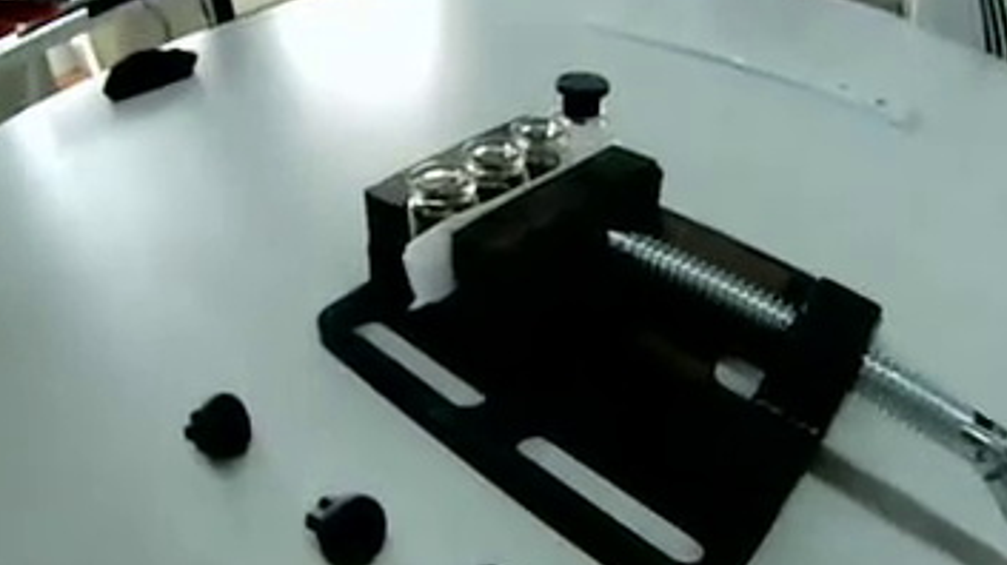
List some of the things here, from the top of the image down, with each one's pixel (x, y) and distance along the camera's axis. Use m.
1. black rubber stopper: [583, 92]; 0.189 m
2. small glass vial: [580, 95]; 0.189 m
3. small glass vial: [543, 141]; 0.190 m
4. small glass vial: [494, 166]; 0.180 m
5. small glass vial: [437, 192]; 0.172 m
6. black rubber stopper: [221, 429]; 0.160 m

